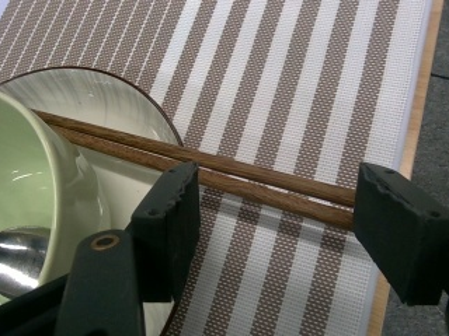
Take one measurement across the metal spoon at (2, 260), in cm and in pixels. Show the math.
Real size ≈ 2.9 cm
Opposite edges: (2, 231), (2, 294)
Size in pixels = 294 - 231 = 63 px
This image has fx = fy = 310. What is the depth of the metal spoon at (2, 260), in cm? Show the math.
Depth = focal length · real size / size in pixels = 310 · 2.9 / 63 = 14.3 cm
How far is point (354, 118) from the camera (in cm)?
16.8
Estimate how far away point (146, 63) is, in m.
0.202
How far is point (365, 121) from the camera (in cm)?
16.7
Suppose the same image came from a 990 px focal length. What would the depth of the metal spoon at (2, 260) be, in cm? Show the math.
Depth = focal length · real size / size in pixels = 990 · 2.9 / 63 = 45.6 cm
